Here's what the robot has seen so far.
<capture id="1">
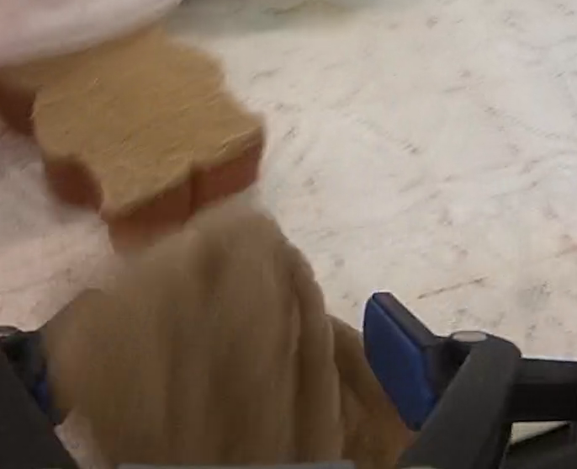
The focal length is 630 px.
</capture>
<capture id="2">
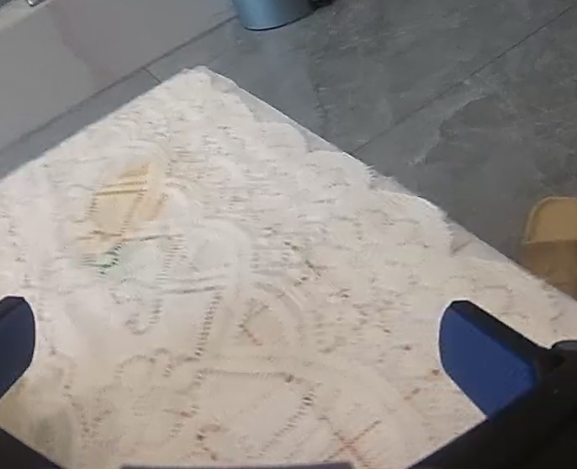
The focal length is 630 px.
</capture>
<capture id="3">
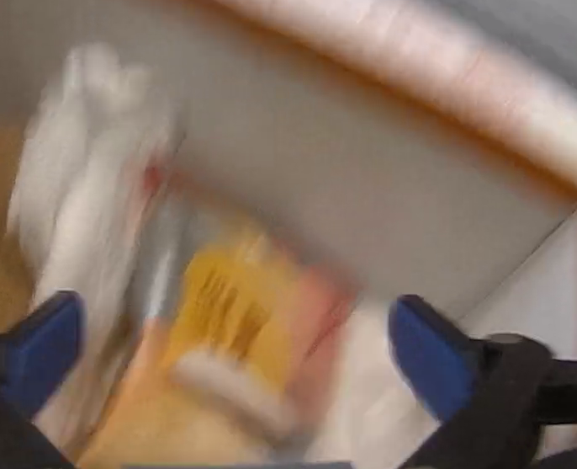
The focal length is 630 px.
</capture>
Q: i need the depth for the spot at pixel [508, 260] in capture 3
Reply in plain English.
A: Looks like 16.7 cm.
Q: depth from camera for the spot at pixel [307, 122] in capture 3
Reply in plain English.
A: Its depth is about 16.3 cm.
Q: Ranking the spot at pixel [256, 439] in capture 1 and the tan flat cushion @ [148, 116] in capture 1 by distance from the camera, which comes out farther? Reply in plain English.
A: The tan flat cushion @ [148, 116] in capture 1 is further.
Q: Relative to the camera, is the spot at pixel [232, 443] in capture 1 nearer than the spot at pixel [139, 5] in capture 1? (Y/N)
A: Y
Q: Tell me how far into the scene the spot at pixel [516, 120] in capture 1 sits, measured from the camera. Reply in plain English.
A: Roughly 27.6 cm.
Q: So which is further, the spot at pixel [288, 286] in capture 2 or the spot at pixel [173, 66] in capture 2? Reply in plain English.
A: The spot at pixel [173, 66] in capture 2 is the more distant one.
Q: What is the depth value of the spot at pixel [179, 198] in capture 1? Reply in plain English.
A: 20.9 cm or so.
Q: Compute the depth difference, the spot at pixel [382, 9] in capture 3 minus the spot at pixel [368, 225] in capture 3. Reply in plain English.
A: Depth difference is 19.3 cm.
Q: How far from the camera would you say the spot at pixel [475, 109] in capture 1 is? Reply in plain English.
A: 27.7 cm or so.
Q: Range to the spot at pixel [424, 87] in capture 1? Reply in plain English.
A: 28.0 cm from the camera.
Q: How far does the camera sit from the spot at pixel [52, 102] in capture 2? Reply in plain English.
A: Looks like 155.5 cm.
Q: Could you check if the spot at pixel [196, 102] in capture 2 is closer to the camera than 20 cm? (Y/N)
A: N
